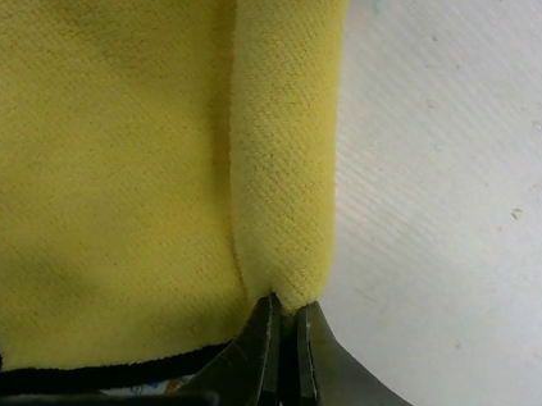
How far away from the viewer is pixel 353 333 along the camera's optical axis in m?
0.182

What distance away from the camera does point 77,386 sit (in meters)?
0.160

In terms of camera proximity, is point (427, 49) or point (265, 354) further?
point (427, 49)

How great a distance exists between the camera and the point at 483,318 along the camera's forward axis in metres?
0.196

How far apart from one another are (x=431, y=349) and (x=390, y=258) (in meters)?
0.041

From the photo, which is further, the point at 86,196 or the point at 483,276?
the point at 483,276

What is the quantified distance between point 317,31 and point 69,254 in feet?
0.324

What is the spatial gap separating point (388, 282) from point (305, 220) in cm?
6.2

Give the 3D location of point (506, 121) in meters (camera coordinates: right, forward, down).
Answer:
(0.092, 0.195, -0.032)

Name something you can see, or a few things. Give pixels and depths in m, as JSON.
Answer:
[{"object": "yellow towel", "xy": [118, 155], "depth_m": 0.159}]

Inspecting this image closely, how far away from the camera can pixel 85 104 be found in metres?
0.157

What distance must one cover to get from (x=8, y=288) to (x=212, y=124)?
0.079 metres

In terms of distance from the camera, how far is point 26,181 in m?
0.155

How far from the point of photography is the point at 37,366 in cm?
15.5

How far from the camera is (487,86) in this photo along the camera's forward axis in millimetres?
193

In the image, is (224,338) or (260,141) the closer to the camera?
(260,141)

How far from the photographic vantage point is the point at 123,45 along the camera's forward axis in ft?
0.514

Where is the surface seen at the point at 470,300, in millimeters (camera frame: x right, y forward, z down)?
(80, 194, 39)
